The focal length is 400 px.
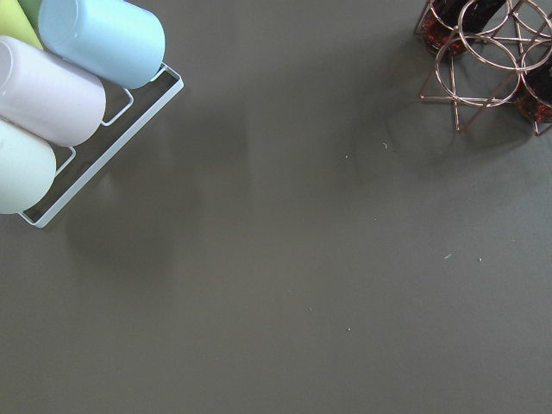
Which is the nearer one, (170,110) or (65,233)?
(65,233)

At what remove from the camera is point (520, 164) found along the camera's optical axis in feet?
1.451

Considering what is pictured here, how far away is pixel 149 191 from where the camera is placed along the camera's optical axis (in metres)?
0.437

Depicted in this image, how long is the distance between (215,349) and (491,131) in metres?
0.382

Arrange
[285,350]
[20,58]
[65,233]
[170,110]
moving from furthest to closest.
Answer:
[170,110], [65,233], [285,350], [20,58]

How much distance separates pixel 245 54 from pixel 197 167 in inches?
6.14

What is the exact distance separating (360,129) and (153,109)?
238 millimetres

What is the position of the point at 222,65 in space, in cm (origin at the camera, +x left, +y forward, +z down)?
(6.4, 48.3, -17.4)

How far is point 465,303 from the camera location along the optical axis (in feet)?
1.310

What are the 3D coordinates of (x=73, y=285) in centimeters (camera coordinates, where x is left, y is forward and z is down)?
(20.6, 40.8, 7.7)

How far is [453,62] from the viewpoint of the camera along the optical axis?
0.480 meters

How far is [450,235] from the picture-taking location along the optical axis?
0.420 metres

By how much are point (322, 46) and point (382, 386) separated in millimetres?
386

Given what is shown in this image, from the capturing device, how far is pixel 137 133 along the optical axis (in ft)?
1.503

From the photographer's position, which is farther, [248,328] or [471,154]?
[471,154]

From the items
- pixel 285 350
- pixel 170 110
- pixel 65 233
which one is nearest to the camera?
pixel 285 350

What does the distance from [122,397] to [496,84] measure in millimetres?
527

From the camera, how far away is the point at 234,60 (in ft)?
1.592

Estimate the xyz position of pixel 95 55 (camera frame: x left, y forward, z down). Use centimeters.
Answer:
(15.4, 33.9, -13.0)

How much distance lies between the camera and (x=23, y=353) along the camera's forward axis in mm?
389

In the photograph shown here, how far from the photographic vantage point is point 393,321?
395 millimetres

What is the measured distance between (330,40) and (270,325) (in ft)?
1.130

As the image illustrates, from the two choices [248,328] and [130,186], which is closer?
[248,328]
